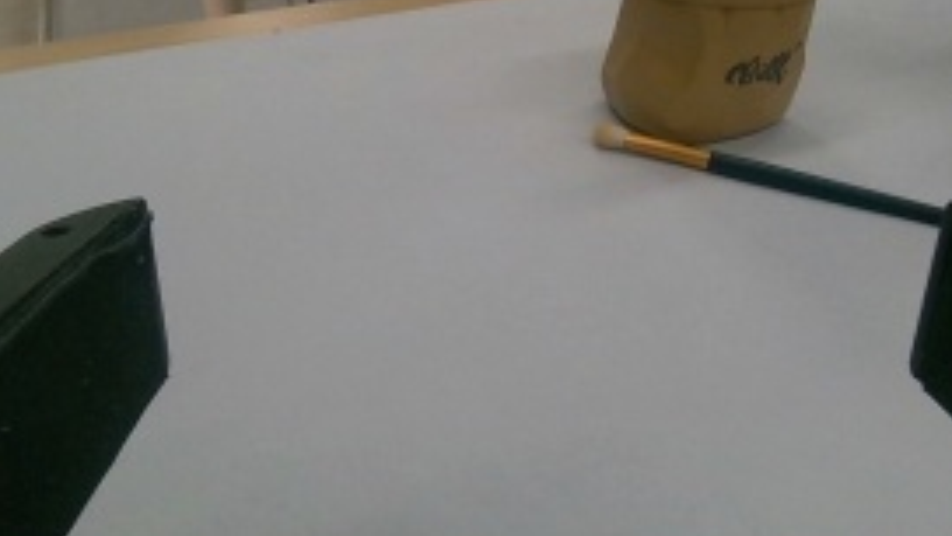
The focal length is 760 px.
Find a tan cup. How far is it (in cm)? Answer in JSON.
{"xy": [701, 68], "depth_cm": 29.7}
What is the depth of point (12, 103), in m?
0.350
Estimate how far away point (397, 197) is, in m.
0.284
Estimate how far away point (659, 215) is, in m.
0.275
